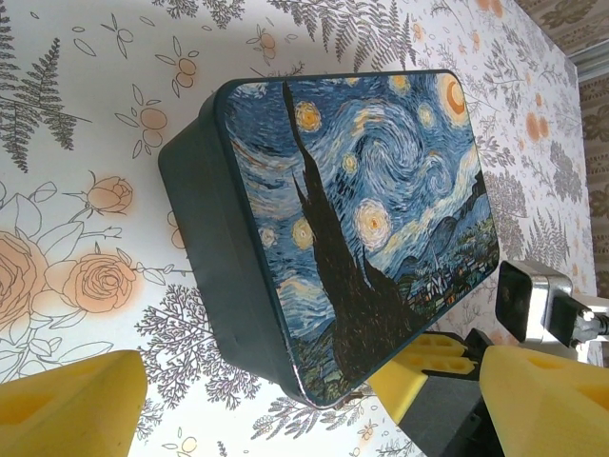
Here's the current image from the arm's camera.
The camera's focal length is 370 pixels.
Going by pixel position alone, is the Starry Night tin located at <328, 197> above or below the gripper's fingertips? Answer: above
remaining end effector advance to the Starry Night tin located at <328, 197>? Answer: 73 mm
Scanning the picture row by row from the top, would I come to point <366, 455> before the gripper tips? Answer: no
